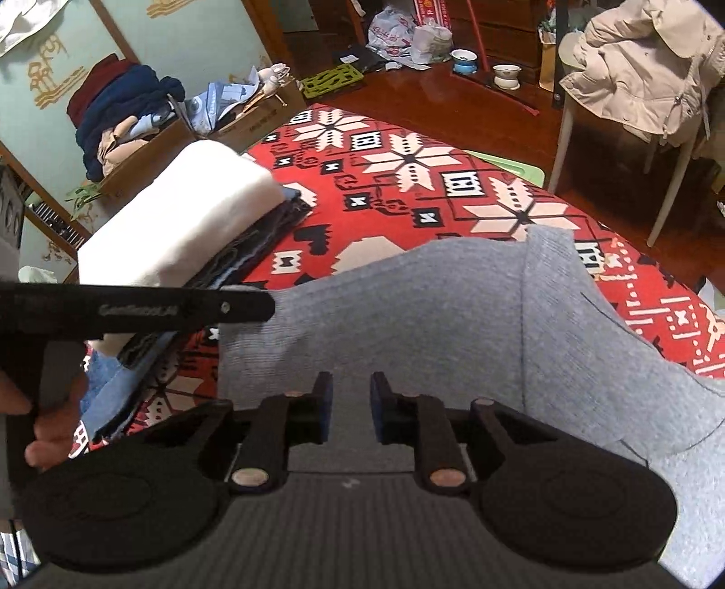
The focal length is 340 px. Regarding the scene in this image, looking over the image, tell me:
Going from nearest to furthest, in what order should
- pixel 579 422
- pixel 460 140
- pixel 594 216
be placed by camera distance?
pixel 579 422, pixel 594 216, pixel 460 140

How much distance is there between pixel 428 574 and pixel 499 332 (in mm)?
198

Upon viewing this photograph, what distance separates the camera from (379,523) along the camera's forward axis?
0.045m

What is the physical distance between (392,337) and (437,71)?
172.6 centimetres

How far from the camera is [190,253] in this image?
250mm

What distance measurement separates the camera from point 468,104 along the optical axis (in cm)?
119.7

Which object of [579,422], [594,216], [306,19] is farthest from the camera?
[306,19]

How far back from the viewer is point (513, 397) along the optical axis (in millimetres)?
188

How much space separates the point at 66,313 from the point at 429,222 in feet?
0.865

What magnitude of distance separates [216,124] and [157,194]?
1.170m

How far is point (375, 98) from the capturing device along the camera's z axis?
4.530ft

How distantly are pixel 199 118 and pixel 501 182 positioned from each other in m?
1.338

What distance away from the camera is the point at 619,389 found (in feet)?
0.531

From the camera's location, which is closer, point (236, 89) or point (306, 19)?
point (236, 89)

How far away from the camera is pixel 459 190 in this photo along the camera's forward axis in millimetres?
287

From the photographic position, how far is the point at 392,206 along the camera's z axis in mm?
297

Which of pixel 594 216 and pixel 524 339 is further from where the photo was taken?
pixel 594 216

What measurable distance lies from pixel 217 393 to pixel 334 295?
12.3cm

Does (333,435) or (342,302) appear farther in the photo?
(342,302)

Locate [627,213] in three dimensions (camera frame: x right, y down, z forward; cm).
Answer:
(85.5, -26.8, 75.0)

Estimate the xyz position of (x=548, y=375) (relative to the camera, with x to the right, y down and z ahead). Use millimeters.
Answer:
(125, 48, 183)

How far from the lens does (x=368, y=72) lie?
1.534 m

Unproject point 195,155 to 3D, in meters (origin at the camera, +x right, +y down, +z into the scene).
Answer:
(-0.158, -0.147, 0.294)
